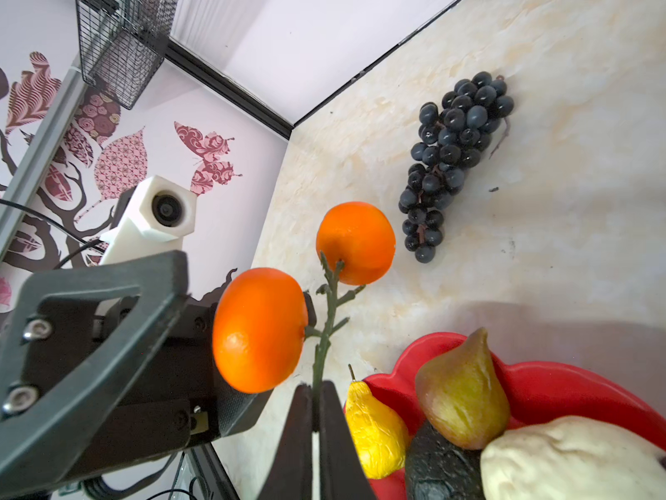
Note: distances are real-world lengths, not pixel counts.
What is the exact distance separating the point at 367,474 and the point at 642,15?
38.3 cm

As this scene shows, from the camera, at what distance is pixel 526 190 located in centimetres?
25.1

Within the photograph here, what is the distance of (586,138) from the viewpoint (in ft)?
0.750

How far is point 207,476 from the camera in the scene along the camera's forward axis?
0.500 m

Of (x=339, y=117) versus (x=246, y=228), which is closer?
(x=339, y=117)

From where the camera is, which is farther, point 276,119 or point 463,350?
point 276,119

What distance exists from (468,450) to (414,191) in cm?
20.3

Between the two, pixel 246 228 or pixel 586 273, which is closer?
pixel 586 273

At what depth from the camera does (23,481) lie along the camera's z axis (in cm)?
7.9

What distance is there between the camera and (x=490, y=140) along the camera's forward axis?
287 mm

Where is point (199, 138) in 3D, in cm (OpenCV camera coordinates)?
(-33.3, -25.8, 66.6)

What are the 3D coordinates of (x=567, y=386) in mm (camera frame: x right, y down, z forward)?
(124, 67, 159)

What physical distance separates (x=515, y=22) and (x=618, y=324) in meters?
0.305

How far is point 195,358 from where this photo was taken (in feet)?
0.508

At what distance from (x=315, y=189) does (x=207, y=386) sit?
0.431 m

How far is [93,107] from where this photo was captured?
0.535 meters

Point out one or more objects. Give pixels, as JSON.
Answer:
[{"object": "green stem", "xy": [332, 306]}]

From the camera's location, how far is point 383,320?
12.72 inches
